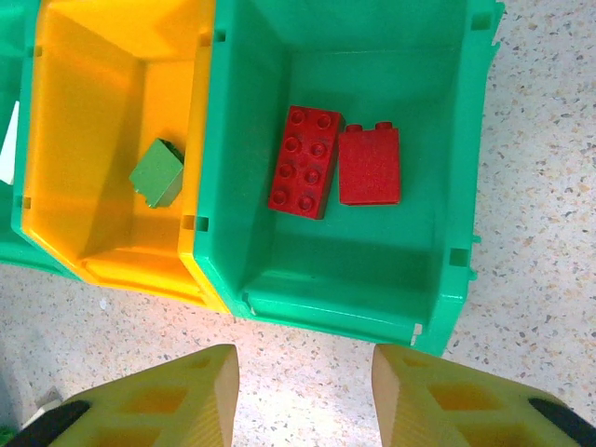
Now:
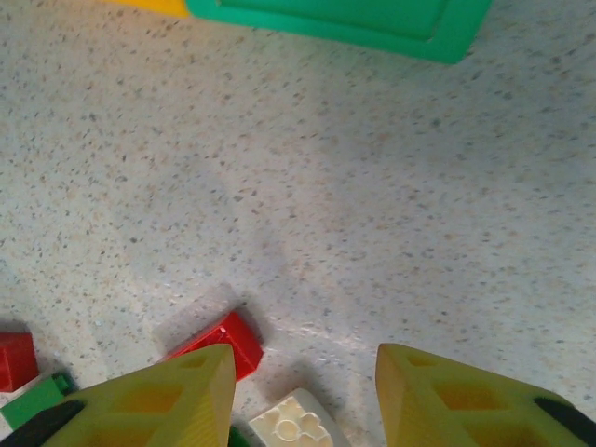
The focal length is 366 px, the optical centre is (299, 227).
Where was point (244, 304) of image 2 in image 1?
out of view
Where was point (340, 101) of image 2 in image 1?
[347, 358]
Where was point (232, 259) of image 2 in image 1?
out of view
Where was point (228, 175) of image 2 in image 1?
[265, 409]
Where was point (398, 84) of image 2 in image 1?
hidden
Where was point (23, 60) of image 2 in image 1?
[121, 314]
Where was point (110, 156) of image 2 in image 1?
hidden
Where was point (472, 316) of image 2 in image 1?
out of view
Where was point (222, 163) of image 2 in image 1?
[259, 399]
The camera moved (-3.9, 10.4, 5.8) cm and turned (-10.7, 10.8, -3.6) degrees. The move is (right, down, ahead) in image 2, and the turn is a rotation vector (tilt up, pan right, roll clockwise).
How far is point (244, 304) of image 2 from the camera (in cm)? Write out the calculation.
Match in image 1: out of view, so can't triangulate
Depth ≈ 21.4 cm
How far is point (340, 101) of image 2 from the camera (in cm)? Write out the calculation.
Match in image 1: (347, 358)
Lens distortion: small
Corrected for the turn = (347, 358) rotated by (10.7, -10.8, 3.6) degrees = (271, 285)
Shift in y = 285 - 101 = 184 px
Pixels from centre = 285 - 227 = 58 px
Depth = (focal length · move down - pixels from centre · move ahead) / shift = (366 · 10.4 - 58 · 5.8) / 184 = (3806.4 - 336.4) / 184 = 3470 / 184 = 18.9 cm
